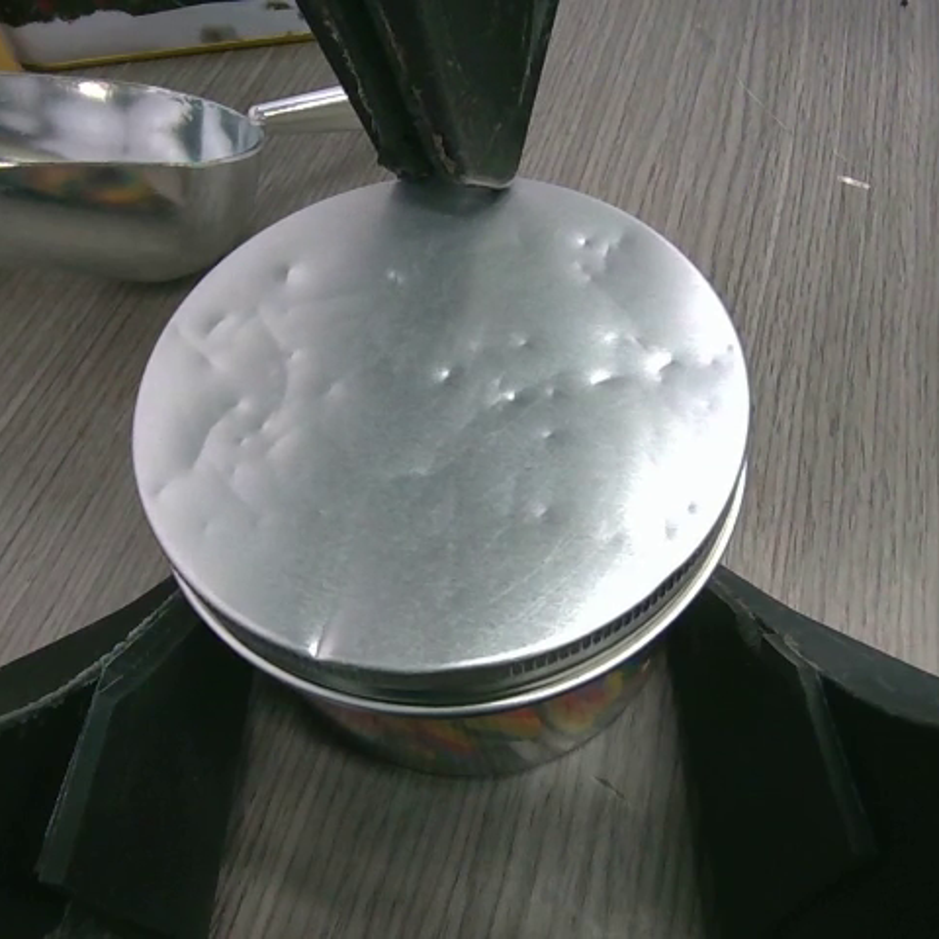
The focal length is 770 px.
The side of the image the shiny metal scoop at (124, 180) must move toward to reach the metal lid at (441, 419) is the right.
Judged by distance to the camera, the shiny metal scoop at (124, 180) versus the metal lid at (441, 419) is farther.
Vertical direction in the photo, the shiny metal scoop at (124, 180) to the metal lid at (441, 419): down.
